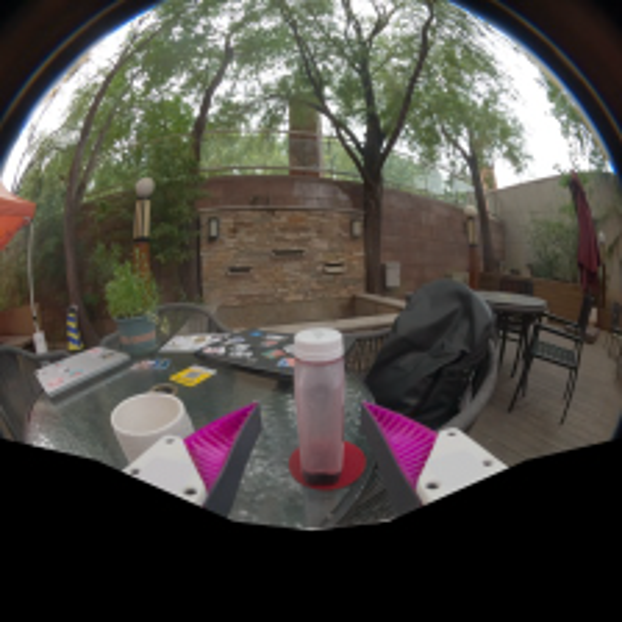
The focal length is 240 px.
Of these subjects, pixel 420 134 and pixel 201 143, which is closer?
pixel 201 143

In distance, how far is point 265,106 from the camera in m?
2.855

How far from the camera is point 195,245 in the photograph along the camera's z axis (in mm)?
2811

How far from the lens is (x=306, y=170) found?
11.136ft

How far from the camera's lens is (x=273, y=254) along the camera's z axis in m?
3.436

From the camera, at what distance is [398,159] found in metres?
3.783

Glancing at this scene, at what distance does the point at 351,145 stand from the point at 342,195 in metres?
0.991

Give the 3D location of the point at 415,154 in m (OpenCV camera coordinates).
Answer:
(2.086, -3.163, 3.841)

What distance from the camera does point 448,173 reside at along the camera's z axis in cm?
413.9

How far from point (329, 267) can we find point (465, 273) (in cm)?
354.8

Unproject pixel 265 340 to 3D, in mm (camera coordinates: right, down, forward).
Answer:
(-115, 74, 578)

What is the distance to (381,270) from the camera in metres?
4.085

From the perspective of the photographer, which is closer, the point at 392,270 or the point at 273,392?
the point at 273,392

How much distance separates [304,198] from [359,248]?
1.236 m

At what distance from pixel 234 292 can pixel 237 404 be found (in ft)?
10.408

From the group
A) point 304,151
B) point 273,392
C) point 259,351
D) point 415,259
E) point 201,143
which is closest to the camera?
point 273,392

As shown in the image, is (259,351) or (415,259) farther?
(415,259)

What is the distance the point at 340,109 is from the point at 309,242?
2.627 m

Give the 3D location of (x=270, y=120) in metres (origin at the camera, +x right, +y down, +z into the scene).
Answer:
(-0.677, -3.057, 2.980)

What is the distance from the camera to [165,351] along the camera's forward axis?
0.537m

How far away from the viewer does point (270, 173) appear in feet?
10.545

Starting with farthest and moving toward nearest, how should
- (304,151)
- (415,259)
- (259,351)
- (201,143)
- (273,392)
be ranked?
1. (415,259)
2. (304,151)
3. (201,143)
4. (259,351)
5. (273,392)

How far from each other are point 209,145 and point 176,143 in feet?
2.423
